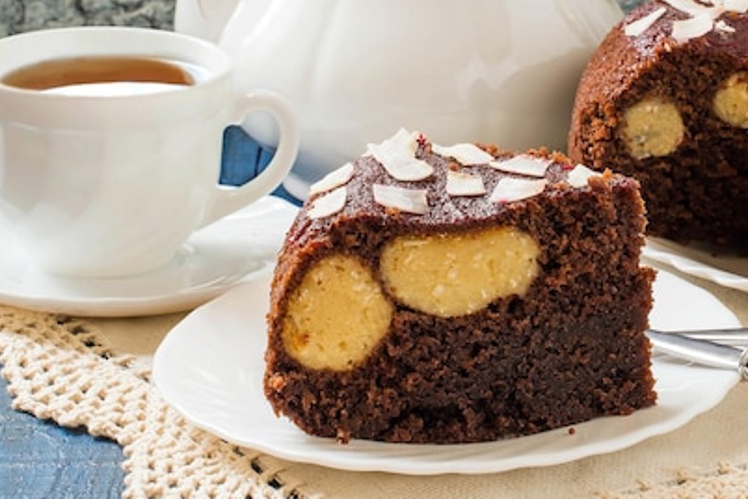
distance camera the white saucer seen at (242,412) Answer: 0.766 meters
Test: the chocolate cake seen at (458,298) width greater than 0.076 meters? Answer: yep
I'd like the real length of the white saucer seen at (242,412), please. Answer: 0.171 meters
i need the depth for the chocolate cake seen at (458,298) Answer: 0.772 meters
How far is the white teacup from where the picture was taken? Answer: 0.837 meters
